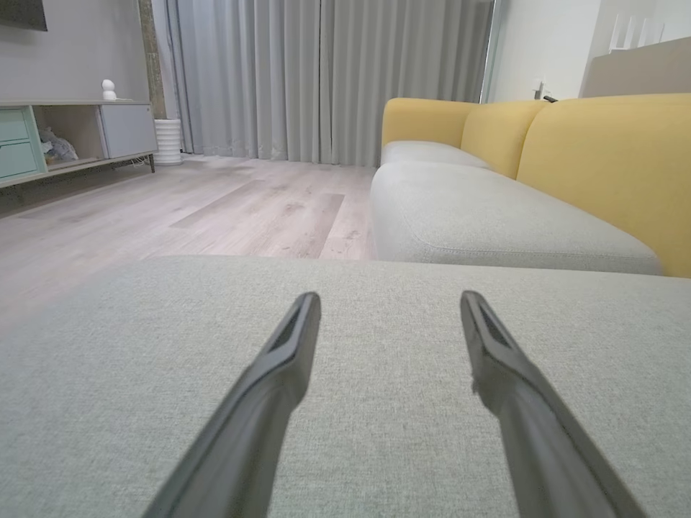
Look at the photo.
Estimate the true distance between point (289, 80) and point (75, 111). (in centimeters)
182 cm.
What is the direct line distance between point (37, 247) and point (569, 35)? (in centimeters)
261 cm.
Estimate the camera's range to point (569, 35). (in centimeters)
172 cm.
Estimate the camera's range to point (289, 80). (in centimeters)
345 cm.
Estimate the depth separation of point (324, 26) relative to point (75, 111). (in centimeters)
104 cm.
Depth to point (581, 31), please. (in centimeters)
161 cm.
